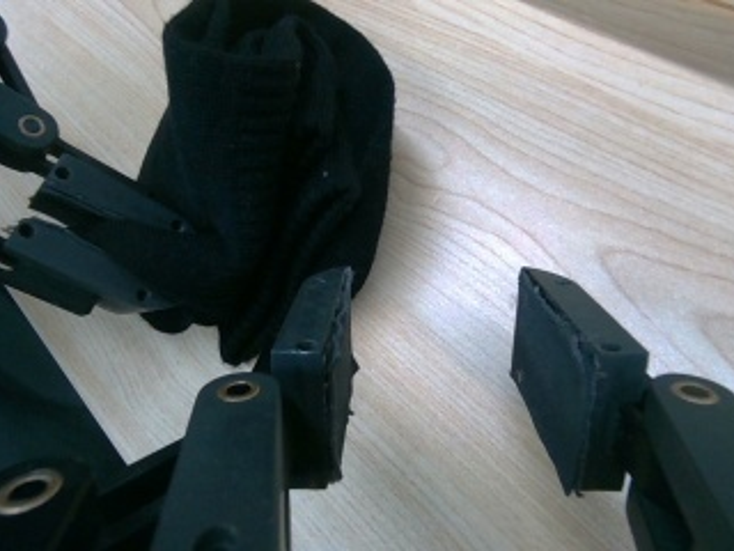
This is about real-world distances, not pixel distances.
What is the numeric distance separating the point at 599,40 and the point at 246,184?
0.392ft

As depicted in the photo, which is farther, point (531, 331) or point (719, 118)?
point (719, 118)

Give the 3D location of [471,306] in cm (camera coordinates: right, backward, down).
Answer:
(2.9, -13.8, 0.9)

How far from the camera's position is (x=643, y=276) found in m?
0.126

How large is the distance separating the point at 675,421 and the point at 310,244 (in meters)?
0.086

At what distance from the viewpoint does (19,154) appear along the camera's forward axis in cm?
12.0

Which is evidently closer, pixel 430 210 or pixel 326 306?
pixel 326 306

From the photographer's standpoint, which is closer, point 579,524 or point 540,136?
point 579,524

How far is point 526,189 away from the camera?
5.68 inches

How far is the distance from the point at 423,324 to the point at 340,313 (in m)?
0.061

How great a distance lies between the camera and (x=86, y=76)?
0.225m

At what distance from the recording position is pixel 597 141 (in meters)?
0.143

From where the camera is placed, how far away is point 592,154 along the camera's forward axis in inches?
5.58

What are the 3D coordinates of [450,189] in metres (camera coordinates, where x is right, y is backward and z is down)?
(0.026, -0.152, -0.026)

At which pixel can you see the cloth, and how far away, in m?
(274,150), 0.124 m

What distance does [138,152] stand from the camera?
197 mm

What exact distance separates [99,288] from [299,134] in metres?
0.060

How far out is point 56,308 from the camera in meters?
0.183
